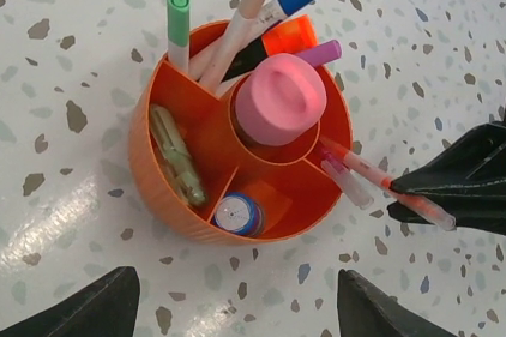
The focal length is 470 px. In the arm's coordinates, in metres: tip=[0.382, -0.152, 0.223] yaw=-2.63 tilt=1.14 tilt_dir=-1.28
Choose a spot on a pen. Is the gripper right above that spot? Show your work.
Pen: at (236, 31)
Where the gripper would land: (118, 300)
Error right in the image ≈ 0.039 m
Error up in the image ≈ 0.159 m
Image right, in the arm's axes = (cos(yaw), sin(yaw)) = (cos(-2.63), sin(-2.63)) = (-0.872, -0.490)
Image up, in the arm's axes = (-sin(yaw), cos(yaw)) = (0.490, -0.872)
Move = error right × image right + error up × image up = 0.039 × (-0.872, -0.490) + 0.159 × (0.490, -0.872) = (0.044, -0.158) m
New position = tip + move = (0.382, -0.152) + (0.044, -0.158) = (0.426, -0.310) m
Length of the move = √(0.044² + (-0.158)²) = 0.164 m
Lined up (within 0.02 m)? 0.164 ≥ 0.02, so no
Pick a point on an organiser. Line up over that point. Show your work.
Organiser: at (236, 169)
Where the gripper would land: (118, 300)
Error right in the image ≈ 0.051 m
Error up in the image ≈ 0.079 m
Image right, in the arm's axes = (cos(yaw), sin(yaw)) = (cos(-2.63), sin(-2.63)) = (-0.872, -0.490)
Image up, in the arm's axes = (-sin(yaw), cos(yaw)) = (0.490, -0.872)
Move = error right × image right + error up × image up = 0.051 × (-0.872, -0.490) + 0.079 × (0.490, -0.872) = (-0.006, -0.094) m
New position = tip + move = (0.382, -0.152) + (-0.006, -0.094) = (0.376, -0.246) m
Length of the move = √((-0.006)² + (-0.094)²) = 0.094 m
Lined up already (within 0.02 m)? 0.094 ≥ 0.02, so no
